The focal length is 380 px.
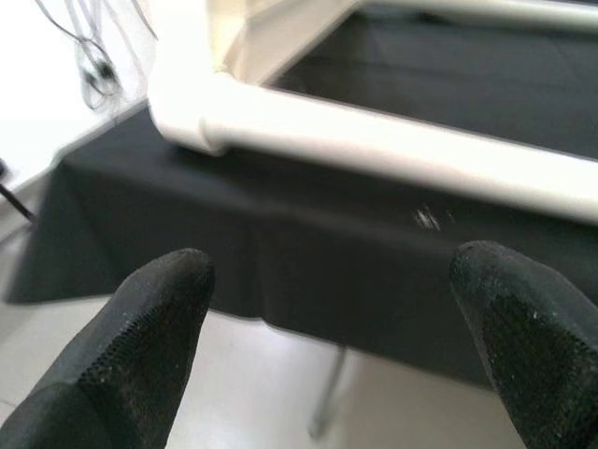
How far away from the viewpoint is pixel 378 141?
205mm

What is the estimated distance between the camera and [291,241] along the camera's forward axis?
0.232 m

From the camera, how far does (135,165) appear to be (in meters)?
0.241

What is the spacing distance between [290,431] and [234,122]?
802 mm

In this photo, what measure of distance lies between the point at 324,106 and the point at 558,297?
0.169 m

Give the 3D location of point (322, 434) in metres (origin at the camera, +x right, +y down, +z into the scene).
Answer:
(0.049, 0.468, 0.827)

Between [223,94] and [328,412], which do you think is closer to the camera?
[223,94]

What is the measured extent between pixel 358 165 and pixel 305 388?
0.815 m

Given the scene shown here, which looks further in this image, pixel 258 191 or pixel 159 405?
pixel 258 191

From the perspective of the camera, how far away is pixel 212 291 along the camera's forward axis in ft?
0.320

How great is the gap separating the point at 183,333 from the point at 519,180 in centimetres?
19.0

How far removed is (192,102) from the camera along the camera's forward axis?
0.221 m

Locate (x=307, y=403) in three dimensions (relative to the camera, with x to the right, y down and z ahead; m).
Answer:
(0.017, 0.424, 0.878)

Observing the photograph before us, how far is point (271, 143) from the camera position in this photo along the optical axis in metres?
0.220

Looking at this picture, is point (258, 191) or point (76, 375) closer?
point (76, 375)

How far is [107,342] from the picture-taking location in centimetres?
6.2

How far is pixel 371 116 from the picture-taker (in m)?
0.211

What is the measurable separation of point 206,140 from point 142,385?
0.604 ft

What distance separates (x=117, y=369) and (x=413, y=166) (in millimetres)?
180

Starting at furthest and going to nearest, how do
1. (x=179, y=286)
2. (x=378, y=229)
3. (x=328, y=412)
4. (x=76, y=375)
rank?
(x=328, y=412), (x=378, y=229), (x=179, y=286), (x=76, y=375)

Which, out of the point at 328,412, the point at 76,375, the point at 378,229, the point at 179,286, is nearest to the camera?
the point at 76,375

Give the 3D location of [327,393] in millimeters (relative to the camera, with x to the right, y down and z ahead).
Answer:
(62, 395, 866)

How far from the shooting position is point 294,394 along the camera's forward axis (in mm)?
892
